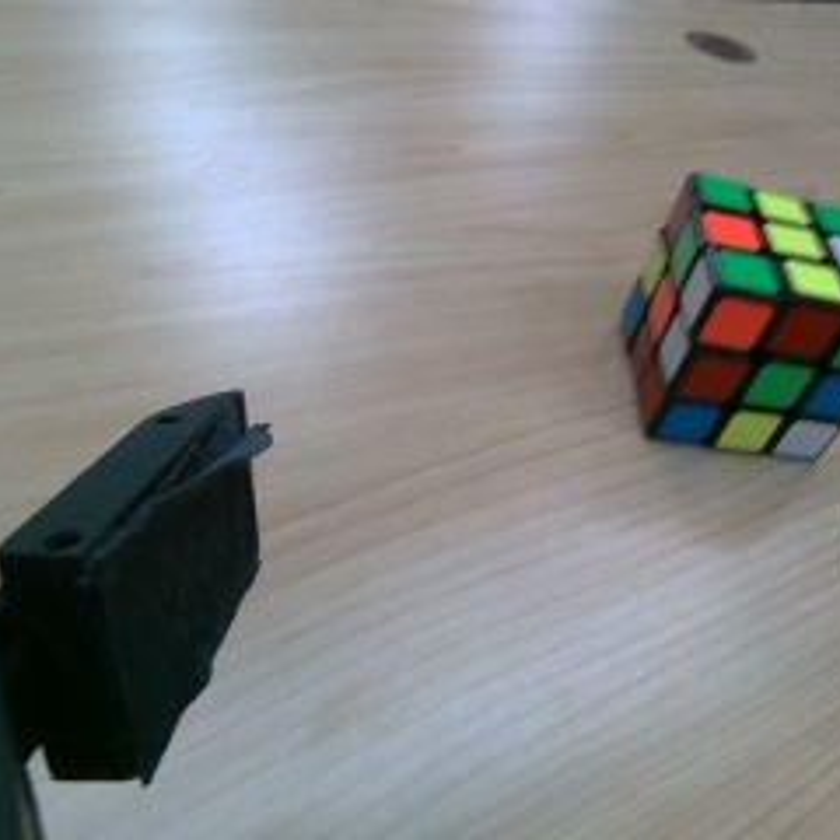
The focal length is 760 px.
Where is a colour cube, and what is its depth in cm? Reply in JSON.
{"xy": [768, 313], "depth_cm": 18.9}
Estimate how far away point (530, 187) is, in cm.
31.5
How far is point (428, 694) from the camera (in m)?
0.160
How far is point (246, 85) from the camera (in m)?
0.331
